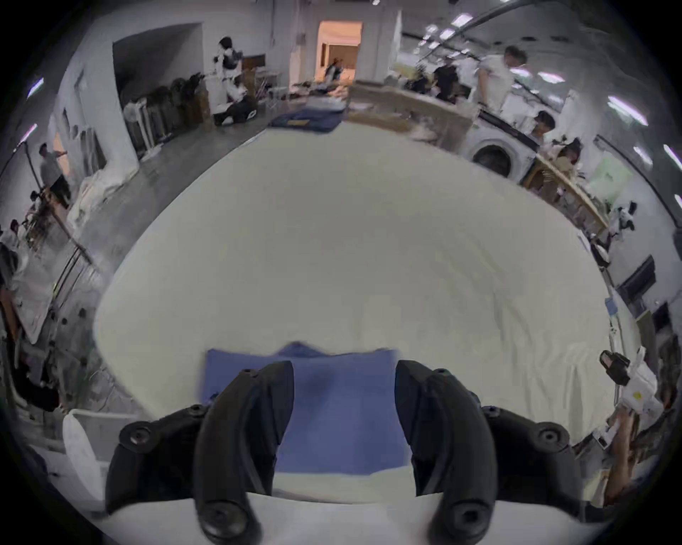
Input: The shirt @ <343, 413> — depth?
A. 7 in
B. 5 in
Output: A
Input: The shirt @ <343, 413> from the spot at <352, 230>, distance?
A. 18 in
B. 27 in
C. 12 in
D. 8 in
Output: C
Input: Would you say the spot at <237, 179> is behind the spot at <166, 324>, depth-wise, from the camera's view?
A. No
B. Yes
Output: B
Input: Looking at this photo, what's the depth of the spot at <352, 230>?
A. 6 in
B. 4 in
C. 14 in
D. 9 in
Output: C
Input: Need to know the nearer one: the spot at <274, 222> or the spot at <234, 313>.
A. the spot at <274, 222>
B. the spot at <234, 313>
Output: B
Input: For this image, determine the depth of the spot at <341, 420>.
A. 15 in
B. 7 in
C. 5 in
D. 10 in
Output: B
